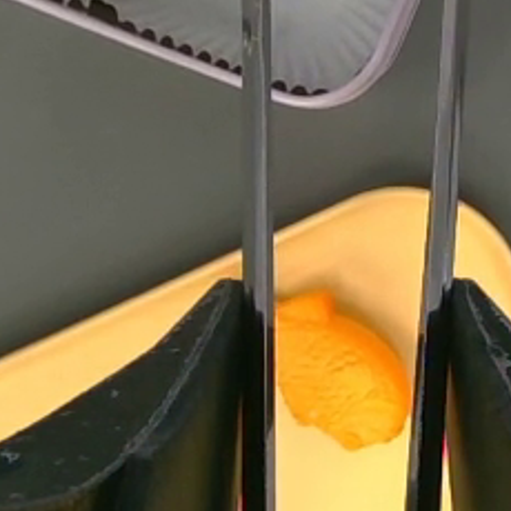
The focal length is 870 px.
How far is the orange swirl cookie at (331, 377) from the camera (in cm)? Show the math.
Actual size ≈ 3.6 cm
Endpoints: (296, 421), (371, 330)
Size in the image = √((371 - 296)² + (421 - 330)²) = 118 px
Depth = focal length · actual size / size in the image = 870 · 3.6 / 118 = 26.5 cm
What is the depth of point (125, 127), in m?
0.26
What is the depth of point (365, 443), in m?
0.25
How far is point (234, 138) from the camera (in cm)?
25.8
